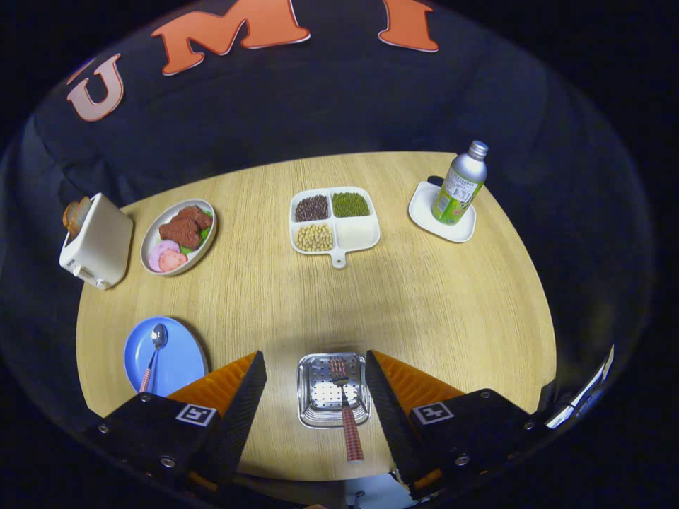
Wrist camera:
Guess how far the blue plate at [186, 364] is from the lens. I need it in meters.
~0.271 m
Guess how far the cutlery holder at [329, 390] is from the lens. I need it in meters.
~0.244 m
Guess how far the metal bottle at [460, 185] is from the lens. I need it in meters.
~0.302 m
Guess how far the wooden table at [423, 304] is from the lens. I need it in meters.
~0.325 m
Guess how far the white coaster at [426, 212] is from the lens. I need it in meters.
~0.408 m
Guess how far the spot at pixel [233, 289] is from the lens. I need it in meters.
~0.353 m
